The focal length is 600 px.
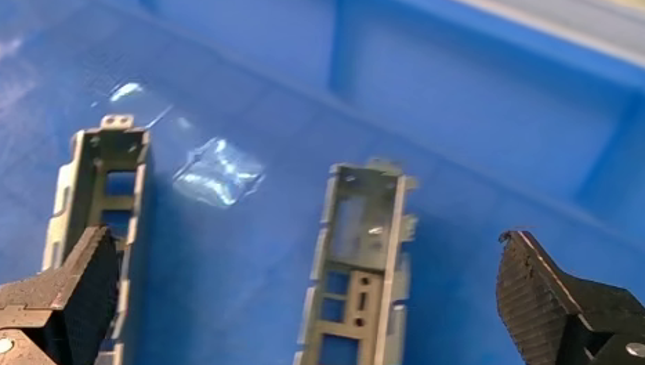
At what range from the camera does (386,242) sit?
10.09 inches

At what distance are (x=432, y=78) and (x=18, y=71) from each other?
22.2cm

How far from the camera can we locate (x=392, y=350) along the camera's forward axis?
0.22 meters

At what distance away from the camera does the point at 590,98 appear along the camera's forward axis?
0.824ft

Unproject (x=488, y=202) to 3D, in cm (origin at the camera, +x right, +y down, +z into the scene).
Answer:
(7.8, 1.0, 29.2)

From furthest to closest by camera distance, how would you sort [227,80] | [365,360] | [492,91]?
[227,80]
[492,91]
[365,360]

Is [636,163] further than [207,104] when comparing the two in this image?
No

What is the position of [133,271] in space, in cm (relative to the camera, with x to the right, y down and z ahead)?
(-7.5, 3.5, 23.3)

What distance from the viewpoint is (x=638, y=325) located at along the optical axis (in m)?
0.12

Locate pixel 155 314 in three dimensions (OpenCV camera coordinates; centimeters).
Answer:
(-6.9, 5.5, 24.2)

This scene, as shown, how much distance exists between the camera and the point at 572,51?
0.800 ft

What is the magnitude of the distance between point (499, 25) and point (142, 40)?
0.20 meters

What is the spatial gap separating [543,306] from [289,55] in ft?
0.72

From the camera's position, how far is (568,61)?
24.5 centimetres

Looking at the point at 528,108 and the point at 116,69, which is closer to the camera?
the point at 528,108

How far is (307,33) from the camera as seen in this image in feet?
0.99

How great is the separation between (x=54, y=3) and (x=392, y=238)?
259mm

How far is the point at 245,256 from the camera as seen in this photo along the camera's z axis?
0.27m

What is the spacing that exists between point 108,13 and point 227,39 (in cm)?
8.3

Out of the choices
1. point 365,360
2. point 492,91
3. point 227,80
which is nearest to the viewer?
point 365,360

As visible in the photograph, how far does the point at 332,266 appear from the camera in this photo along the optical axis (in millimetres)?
251

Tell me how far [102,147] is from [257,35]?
0.10 m
